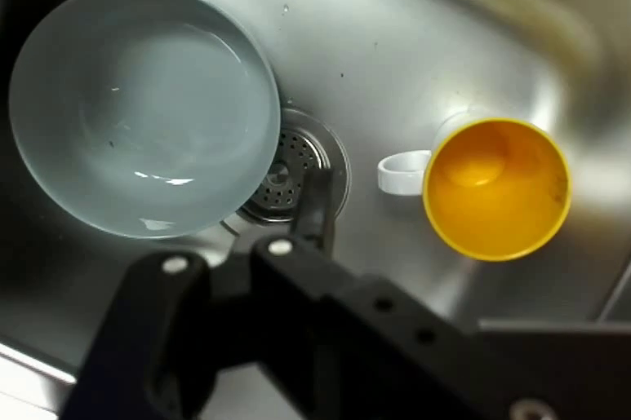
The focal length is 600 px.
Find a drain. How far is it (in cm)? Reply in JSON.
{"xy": [284, 173], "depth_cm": 48.8}
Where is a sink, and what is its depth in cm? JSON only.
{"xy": [349, 30], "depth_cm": 46.4}
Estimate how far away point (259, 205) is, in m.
0.493
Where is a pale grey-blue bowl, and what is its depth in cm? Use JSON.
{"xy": [145, 112], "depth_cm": 47.0}
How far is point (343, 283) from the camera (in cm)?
10.0
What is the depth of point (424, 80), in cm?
47.3
